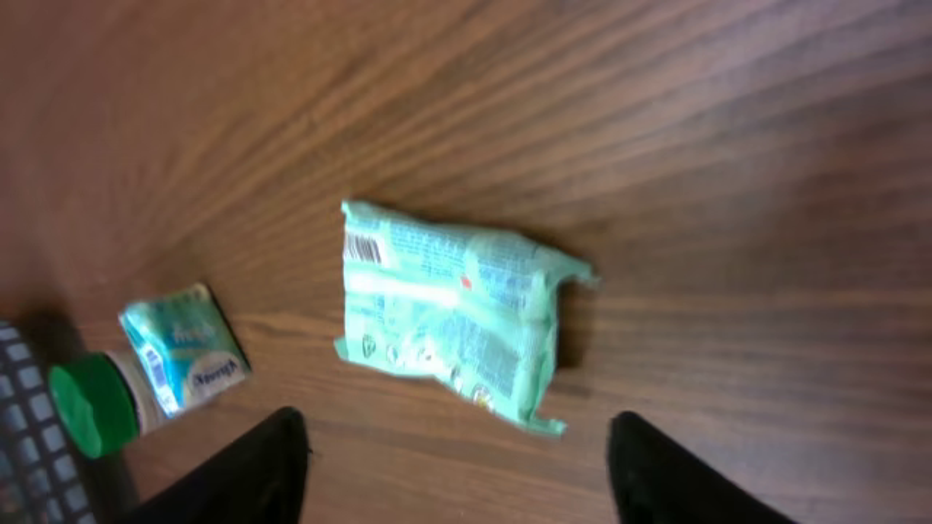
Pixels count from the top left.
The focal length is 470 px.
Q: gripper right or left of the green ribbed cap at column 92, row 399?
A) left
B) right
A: B
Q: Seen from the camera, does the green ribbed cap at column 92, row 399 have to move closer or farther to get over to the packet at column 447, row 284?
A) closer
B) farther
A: A
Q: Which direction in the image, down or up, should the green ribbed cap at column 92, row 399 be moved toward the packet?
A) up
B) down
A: A
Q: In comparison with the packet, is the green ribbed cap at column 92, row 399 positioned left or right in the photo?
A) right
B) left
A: B
